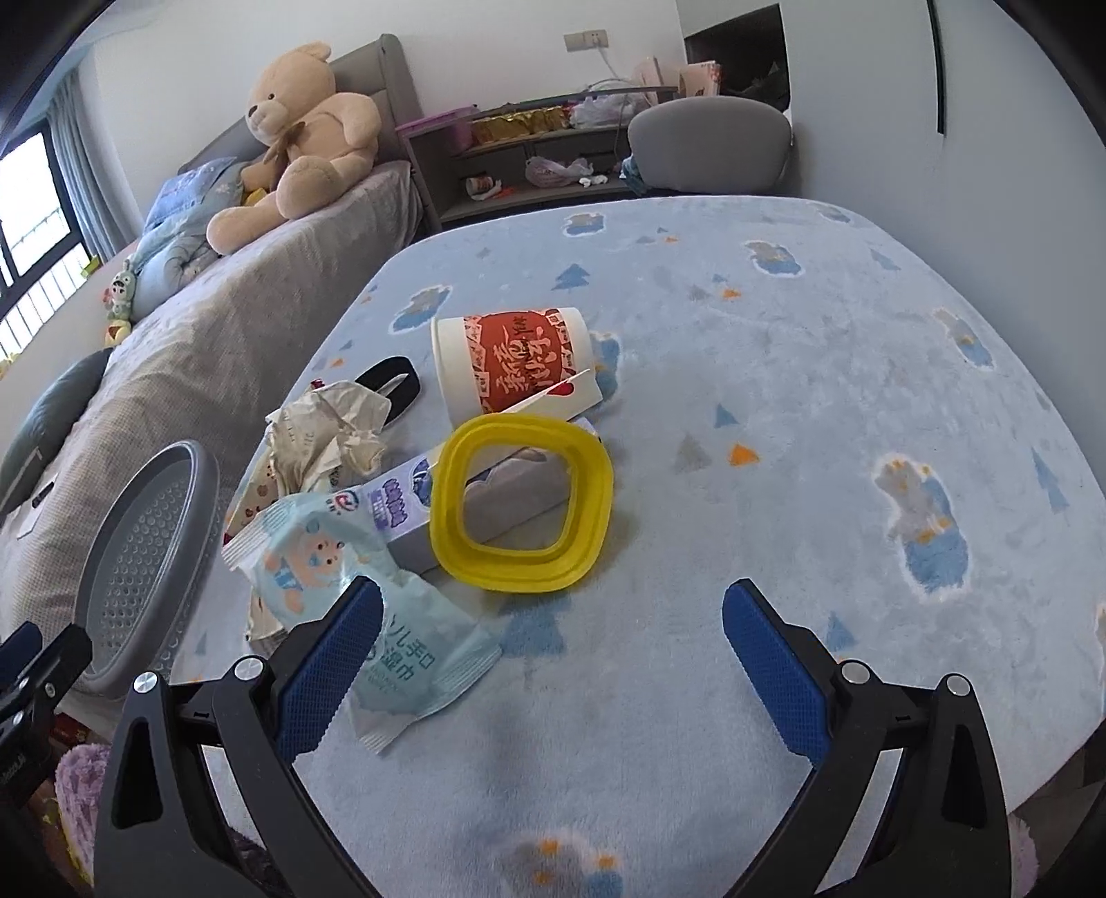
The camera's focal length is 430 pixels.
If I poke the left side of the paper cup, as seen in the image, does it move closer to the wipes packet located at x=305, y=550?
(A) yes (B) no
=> (B) no
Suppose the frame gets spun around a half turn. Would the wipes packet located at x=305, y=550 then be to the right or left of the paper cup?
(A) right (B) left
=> (A) right
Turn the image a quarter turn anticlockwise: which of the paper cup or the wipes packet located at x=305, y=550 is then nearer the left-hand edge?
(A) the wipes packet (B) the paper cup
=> (B) the paper cup
